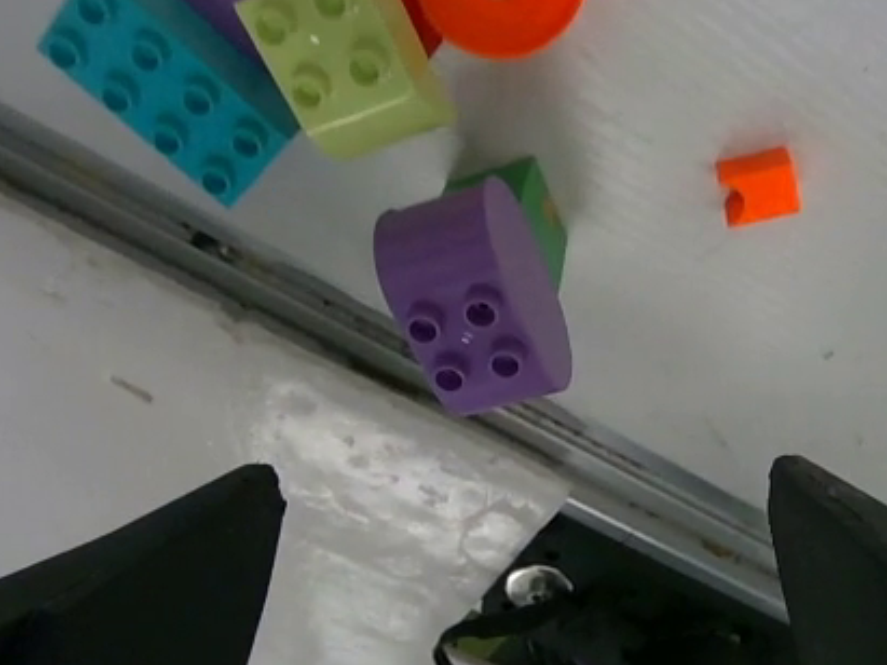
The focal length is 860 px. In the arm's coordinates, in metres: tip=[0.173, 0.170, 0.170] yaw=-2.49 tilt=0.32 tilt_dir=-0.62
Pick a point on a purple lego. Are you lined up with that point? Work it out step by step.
Purple lego: at (469, 290)
Where the gripper would land: (580, 177)
Offset right in the image ≈ -0.023 m
Offset up in the image ≈ -0.002 m
Image right, in the arm's axes = (cos(yaw), sin(yaw)) = (cos(-2.49), sin(-2.49)) = (-0.795, -0.606)
Image up, in the arm's axes = (-sin(yaw), cos(yaw)) = (0.606, -0.795)
Move = offset right × image right + offset up × image up = -0.023 × (-0.795, -0.606) + (-0.002) × (0.606, -0.795) = (0.017, 0.016) m
Goal = tip + move = (0.173, 0.170) + (0.017, 0.016) = (0.190, 0.186) m
Distance to move = √(0.017² + 0.016²) = 0.023 m
Lined up (within 0.02 m)? 0.023 ≥ 0.02, so no
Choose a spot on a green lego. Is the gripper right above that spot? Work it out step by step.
Green lego: at (335, 35)
Where the gripper would land: (580, 177)
Offset right in the image ≈ -0.053 m
Offset up in the image ≈ 0.056 m
Image right, in the arm's axes = (cos(yaw), sin(yaw)) = (cos(-2.49), sin(-2.49)) = (-0.795, -0.606)
Image up, in the arm's axes = (-sin(yaw), cos(yaw)) = (0.606, -0.795)
Move = offset right × image right + offset up × image up = -0.053 × (-0.795, -0.606) + 0.056 × (0.606, -0.795) = (0.076, -0.012) m
Goal = tip + move = (0.173, 0.170) + (0.076, -0.012) = (0.249, 0.158) m
Distance to move = √(0.076² + (-0.012)²) = 0.077 m
Lined up (within 0.02 m)? 0.077 ≥ 0.02, so no
